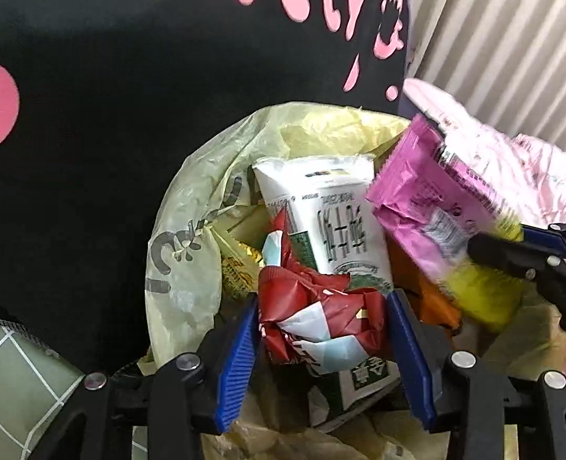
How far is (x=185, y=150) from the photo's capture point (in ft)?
0.54

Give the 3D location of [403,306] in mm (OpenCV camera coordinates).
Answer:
(41, 26, 103)

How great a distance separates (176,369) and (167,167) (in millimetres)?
111

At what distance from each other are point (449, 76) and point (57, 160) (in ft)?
6.43

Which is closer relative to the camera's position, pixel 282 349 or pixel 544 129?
pixel 282 349

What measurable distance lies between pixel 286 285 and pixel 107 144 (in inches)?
3.86

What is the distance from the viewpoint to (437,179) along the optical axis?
151 millimetres

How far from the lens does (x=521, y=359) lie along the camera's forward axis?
5.13 inches

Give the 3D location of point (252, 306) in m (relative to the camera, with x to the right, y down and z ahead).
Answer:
(-0.011, 0.026, 0.110)

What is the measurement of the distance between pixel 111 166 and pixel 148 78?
4.3cm

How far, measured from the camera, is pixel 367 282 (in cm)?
16.2

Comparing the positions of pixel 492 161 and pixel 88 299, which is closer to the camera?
pixel 88 299

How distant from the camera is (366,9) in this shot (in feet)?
1.01

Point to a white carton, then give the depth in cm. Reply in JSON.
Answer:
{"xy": [333, 224], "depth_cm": 16.8}

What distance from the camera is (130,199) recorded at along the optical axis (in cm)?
14.6

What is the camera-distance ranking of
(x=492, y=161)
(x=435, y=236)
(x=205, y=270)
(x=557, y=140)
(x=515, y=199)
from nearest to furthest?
(x=205, y=270)
(x=435, y=236)
(x=515, y=199)
(x=492, y=161)
(x=557, y=140)

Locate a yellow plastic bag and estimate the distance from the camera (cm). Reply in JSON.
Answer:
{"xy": [186, 224], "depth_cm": 13.8}

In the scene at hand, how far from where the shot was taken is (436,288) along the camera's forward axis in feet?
0.50

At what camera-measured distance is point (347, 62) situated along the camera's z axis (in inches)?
13.31
